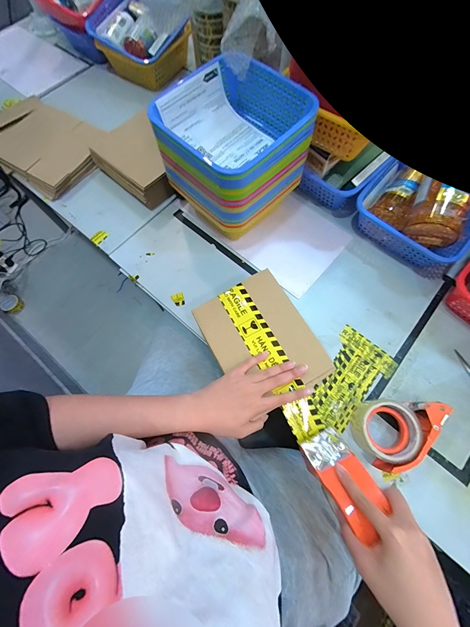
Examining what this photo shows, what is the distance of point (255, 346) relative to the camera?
0.41 m

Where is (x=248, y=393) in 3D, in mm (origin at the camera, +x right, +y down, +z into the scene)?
(18, 112, 370)

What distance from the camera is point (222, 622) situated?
174mm

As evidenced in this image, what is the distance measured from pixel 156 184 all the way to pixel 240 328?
0.40 metres

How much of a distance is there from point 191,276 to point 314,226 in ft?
1.01

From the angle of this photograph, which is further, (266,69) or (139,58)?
(139,58)

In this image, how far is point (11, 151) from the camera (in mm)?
704

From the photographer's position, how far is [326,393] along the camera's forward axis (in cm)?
48.4

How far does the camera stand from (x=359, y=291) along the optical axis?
1.821ft

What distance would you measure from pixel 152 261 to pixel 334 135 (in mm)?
442

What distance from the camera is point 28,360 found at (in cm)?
115.5

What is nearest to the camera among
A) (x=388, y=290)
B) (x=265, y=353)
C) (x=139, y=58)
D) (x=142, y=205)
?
(x=265, y=353)

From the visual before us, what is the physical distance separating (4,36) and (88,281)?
0.97 meters

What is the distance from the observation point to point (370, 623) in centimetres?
57.5

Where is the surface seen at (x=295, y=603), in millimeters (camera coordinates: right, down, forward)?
(79, 379, 344)

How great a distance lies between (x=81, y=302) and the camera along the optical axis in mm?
1370

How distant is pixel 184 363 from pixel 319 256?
0.37 metres

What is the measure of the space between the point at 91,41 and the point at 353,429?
4.305 feet

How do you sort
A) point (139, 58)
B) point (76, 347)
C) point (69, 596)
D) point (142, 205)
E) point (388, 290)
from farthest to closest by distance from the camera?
point (76, 347) → point (139, 58) → point (142, 205) → point (388, 290) → point (69, 596)

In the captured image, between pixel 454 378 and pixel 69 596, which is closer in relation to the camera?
pixel 69 596

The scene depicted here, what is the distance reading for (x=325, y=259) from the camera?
1.912 feet

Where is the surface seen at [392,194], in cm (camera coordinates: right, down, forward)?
(32.9, -24.9, 55.1)

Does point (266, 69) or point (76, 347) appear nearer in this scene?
point (266, 69)
